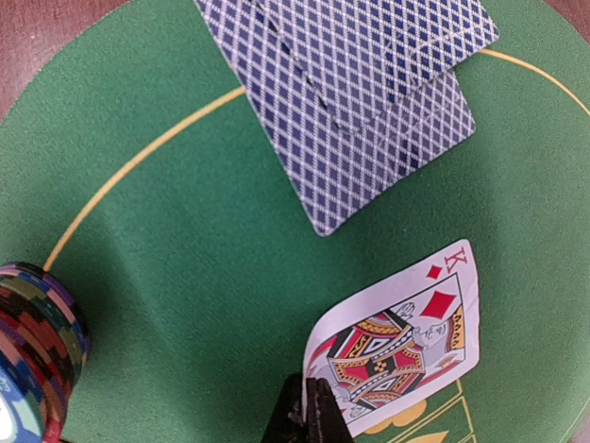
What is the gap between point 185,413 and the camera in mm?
87

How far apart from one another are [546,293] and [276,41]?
0.150 m

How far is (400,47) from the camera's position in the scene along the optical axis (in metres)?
0.073

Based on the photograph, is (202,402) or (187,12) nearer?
(187,12)

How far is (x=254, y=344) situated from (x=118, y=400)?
50mm

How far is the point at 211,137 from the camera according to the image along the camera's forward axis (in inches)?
2.85

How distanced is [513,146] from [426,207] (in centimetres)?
4.4

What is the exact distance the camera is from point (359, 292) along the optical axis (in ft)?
0.292

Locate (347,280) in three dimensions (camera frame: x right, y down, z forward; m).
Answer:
(0.015, 0.016, 0.087)

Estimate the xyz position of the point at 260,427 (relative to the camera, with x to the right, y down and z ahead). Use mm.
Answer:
(-12, 70, 94)

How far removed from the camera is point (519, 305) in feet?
0.361

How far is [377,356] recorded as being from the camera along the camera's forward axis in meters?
0.096

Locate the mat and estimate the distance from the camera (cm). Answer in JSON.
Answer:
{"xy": [185, 280], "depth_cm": 7.8}

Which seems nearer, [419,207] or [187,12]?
[187,12]

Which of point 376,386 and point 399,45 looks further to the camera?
point 376,386

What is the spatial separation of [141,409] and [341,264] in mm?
79

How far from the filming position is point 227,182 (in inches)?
2.96

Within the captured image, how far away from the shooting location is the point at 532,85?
89 mm
